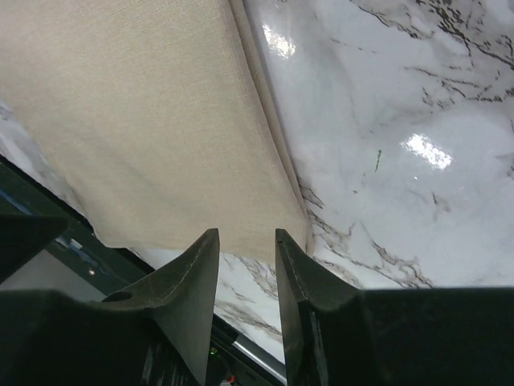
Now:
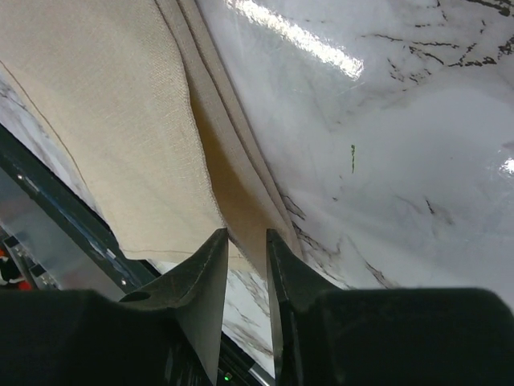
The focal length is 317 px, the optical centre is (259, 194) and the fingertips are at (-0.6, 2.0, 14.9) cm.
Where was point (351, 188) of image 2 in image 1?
[371, 183]
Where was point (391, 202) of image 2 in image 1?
[404, 195]
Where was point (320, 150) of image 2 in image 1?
[349, 152]
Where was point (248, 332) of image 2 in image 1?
[240, 308]
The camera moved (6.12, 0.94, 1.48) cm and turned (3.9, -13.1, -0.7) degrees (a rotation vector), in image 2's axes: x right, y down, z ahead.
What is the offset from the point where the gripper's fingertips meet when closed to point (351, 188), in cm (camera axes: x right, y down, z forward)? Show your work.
Match in image 1: (371, 183)
Lens distortion: small
With the camera's turn undone = (371, 183) rotated by (-3.9, 13.1, 0.7) degrees = (461, 207)
Parallax in x = 461 − 351 = 110 px
Pixels from centre = 461 − 259 = 202 px
Depth = (focal length × move right − pixels from centre × move ahead) ÷ parallax = (317 × 6.12 − 202 × 1.48) ÷ 110 = (1940.04 − 298.96) ÷ 110 = 1641.08 ÷ 110 = 14.9 cm
Right of the camera = (x − centre x) × depth ÷ focal length = (351 − 259) × 14.9 ÷ 317 = 4.3 cm
Down from the camera = (y − centre y) × depth ÷ focal length = (188 − 194) × 14.9 ÷ 317 = -0.3 cm
Offset = (right, down, depth) − fingertips = (4.3, -0.3, 14.9) − (-0.6, 2.0, 14.9) = (4.9, -2.3, 0.0) cm
Between the fingers? no
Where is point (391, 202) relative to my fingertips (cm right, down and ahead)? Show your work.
Match in image 1: (404, 195)
Lens distortion: small
With the camera's turn undone = (404, 195) rotated by (-3.9, 13.1, 0.7) degrees = (504, 221)
Parallax in x = 504 − 391 = 113 px
Pixels from centre = 504 − 259 = 245 px
Depth = (focal length × move right − pixels from centre × move ahead) ÷ parallax = (317 × 6.12 − 245 × 1.48) ÷ 113 = (1940.04 − 362.6) ÷ 113 = 1577.44 ÷ 113 = 14.0 cm
Right of the camera = (x − centre x) × depth ÷ focal length = (391 − 259) × 14.0 ÷ 317 = 5.8 cm
Down from the camera = (y − centre y) × depth ÷ focal length = (202 − 194) × 14.0 ÷ 317 = 0.4 cm
Offset = (right, down, depth) − fingertips = (5.8, 0.4, 14.0) − (-0.6, 2.0, 14.9) = (6.4, -1.6, -0.9) cm
Between the fingers? no
